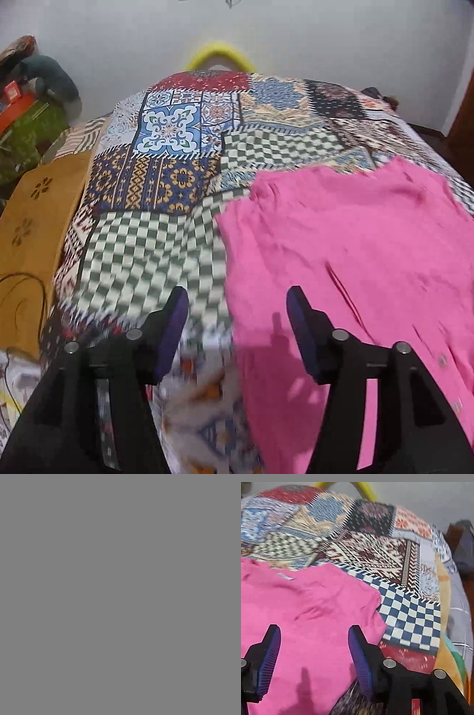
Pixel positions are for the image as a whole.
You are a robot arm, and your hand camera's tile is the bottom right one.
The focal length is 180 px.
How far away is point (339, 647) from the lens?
8.54 inches

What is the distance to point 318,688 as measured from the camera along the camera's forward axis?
18.5 cm

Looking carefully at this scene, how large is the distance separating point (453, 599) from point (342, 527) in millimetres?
370

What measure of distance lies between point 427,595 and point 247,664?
0.304 meters

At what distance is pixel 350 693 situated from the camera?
18.9 centimetres

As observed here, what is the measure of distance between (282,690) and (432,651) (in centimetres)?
20.3

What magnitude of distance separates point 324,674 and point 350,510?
507mm

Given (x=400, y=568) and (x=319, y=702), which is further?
(x=400, y=568)

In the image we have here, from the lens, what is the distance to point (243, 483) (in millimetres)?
1138

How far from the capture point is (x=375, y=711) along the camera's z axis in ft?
0.589

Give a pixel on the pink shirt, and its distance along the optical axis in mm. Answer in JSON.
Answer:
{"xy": [261, 626], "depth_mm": 207}

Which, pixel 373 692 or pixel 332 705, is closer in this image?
pixel 373 692

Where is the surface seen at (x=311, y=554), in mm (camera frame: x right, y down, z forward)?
(-90, -87, 334)

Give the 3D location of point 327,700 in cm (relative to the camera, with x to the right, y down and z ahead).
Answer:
(-2.8, 12.0, 18.0)

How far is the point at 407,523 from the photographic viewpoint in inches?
19.69

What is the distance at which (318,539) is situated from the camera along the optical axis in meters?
0.422

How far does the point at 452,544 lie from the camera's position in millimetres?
716

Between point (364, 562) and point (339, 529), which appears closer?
point (364, 562)
